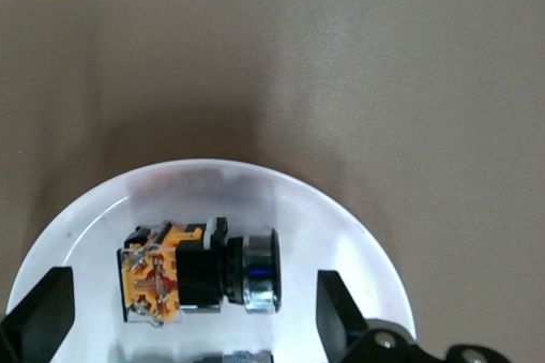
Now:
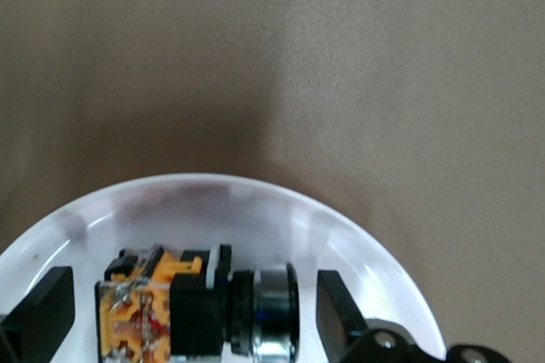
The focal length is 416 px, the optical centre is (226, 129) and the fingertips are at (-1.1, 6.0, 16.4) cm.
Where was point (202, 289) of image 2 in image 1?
[201, 251]
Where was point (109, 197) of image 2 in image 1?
[124, 183]
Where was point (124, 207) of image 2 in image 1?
[137, 190]
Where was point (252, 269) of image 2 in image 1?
[242, 235]
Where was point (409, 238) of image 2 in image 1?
[375, 205]
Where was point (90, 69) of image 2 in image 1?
[107, 73]
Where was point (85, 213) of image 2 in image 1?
[105, 197]
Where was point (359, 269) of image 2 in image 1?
[334, 234]
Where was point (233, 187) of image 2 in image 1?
[225, 170]
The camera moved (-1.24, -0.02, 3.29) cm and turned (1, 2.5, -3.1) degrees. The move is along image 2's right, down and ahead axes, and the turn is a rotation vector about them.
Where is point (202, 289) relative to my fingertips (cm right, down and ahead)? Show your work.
In image 1: (201, 251)
Lens distortion: small
With the camera's turn undone = (201, 251) rotated by (-1, -2.5, 3.1) degrees = (176, 257)
Parallax in y = 257 − 289 = -32 px
Pixels from centre = 257 − 129 = 128 px
Depth = (focal length × move down − pixels from centre × move ahead) ÷ parallax = (416 × (-0.02) − 128 × 3.29) ÷ (-32) = (-8.32 − 421.12) ÷ (-32) = -429.44 ÷ (-32) = 13.4 cm
Right of the camera = (x − centre x) × depth ÷ focal length = (202 − 226) × 13.4 ÷ 416 = -0.8 cm
Down from the camera = (y − centre y) × depth ÷ focal length = (289 − 129) × 13.4 ÷ 416 = 5.2 cm
Offset = (right, down, depth) − fingertips = (-0.8, 5.2, 13.4) − (-1.1, 6.0, 16.4) = (0.3, -0.8, -3.0) cm
Is that point where the fingertips would close? maybe
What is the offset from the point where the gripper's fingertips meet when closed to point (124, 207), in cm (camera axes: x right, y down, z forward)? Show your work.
In image 1: (137, 190)
Lens distortion: small
With the camera's turn undone = (137, 190) rotated by (-1, -2.5, 3.1) degrees = (114, 193)
Parallax in y = 193 − 207 = -14 px
Pixels from centre = 193 − 129 = 64 px
Depth = (focal length × move down − pixels from centre × move ahead) ÷ parallax = (416 × (-0.02) − 64 × 3.29) ÷ (-14) = (-8.32 − 210.56) ÷ (-14) = -218.88 ÷ (-14) = 15.6 cm
Right of the camera = (x − centre x) × depth ÷ focal length = (124 − 226) × 15.6 ÷ 416 = -3.8 cm
Down from the camera = (y − centre y) × depth ÷ focal length = (207 − 129) × 15.6 ÷ 416 = 2.9 cm
Offset = (right, down, depth) − fingertips = (-3.8, 2.9, 15.6) − (-1.1, 6.0, 16.4) = (-2.7, -3.1, -0.8) cm
Is that point where the fingertips would close? no
